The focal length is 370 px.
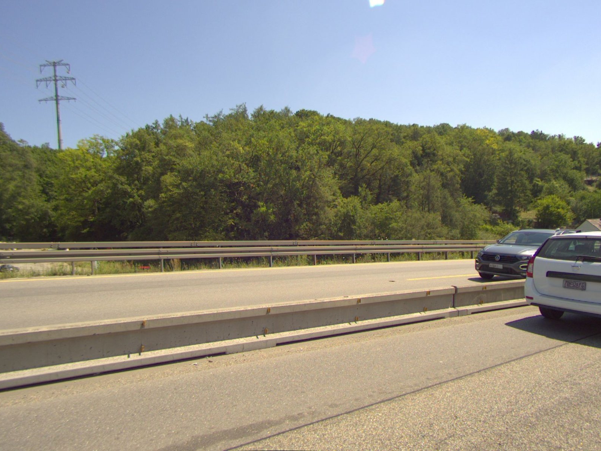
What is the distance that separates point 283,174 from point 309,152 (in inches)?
339

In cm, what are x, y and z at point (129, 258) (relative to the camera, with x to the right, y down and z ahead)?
(-596, 108, 1256)

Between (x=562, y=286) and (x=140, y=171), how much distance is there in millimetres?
78777

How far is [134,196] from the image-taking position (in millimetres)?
70817

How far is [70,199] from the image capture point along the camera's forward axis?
7674cm

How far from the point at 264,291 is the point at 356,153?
233 ft

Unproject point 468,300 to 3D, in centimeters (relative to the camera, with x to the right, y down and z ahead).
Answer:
(310, 133, 703)

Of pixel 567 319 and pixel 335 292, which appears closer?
pixel 567 319

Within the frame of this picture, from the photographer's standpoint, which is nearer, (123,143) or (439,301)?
(439,301)

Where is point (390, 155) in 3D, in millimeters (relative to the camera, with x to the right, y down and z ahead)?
(17415, -13245, 73392)

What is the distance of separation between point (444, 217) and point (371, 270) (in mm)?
65669

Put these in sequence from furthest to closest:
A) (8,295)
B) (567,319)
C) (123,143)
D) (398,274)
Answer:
(123,143) → (398,274) → (8,295) → (567,319)

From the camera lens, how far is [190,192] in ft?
210

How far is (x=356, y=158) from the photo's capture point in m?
73.6

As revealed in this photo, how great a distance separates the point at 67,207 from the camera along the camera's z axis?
76.1 m

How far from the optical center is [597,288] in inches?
188

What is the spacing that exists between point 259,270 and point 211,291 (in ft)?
11.4

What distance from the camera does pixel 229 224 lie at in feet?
219

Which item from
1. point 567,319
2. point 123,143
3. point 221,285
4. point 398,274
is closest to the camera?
point 567,319

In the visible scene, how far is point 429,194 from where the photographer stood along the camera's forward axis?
7697 cm

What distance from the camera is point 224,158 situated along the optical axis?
66.6m

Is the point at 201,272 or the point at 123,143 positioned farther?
the point at 123,143

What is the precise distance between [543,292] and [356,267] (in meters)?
7.47
